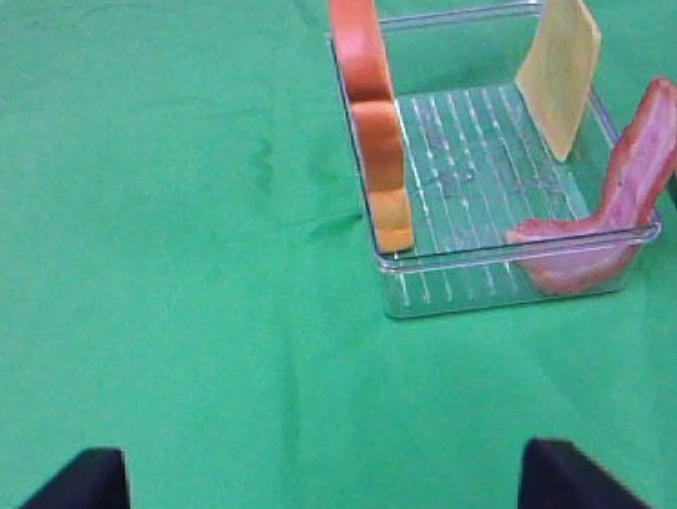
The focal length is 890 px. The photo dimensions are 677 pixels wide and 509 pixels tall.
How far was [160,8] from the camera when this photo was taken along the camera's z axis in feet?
2.101

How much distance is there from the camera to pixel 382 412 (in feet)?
1.345

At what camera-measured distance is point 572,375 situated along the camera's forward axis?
0.419 m

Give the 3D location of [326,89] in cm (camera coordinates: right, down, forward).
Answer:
(-0.8, -10.5, 57.0)

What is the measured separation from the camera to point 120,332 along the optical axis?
0.448 meters

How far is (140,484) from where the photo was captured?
39.0 centimetres

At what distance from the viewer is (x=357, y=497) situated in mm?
382

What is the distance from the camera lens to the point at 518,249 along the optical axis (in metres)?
0.415

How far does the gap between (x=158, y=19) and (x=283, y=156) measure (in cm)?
17.5

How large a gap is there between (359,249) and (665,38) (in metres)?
0.265

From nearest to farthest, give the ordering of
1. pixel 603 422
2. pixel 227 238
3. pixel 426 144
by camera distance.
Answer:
pixel 603 422 → pixel 227 238 → pixel 426 144

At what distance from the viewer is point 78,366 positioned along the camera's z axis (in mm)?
434

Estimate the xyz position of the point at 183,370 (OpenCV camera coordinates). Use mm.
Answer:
(-75, 56, 431)

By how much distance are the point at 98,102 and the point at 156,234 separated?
12.9cm

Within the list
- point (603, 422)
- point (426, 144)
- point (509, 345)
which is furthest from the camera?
point (426, 144)

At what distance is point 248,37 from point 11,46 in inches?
6.46

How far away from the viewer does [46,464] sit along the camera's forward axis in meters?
0.399

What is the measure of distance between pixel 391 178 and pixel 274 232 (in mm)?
87

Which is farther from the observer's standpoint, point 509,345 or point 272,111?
point 272,111

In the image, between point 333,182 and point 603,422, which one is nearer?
point 603,422

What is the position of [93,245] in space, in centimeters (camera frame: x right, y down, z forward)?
(-13.5, -0.5, 48.8)

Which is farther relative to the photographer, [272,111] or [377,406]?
[272,111]

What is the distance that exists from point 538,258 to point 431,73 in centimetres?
18.2
